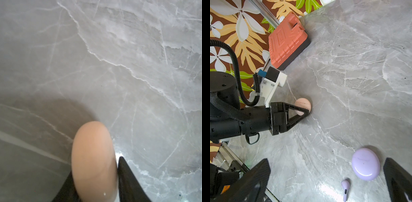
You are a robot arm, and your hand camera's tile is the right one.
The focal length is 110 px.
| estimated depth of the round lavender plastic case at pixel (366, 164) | 19.8 cm. |
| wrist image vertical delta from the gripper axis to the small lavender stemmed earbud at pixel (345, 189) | 14.1 cm down. |
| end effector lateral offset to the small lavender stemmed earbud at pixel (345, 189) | 3.7 cm to the right. |
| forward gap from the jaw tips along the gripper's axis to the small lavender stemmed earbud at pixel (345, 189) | 5.7 cm. |
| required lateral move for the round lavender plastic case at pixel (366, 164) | Right. |
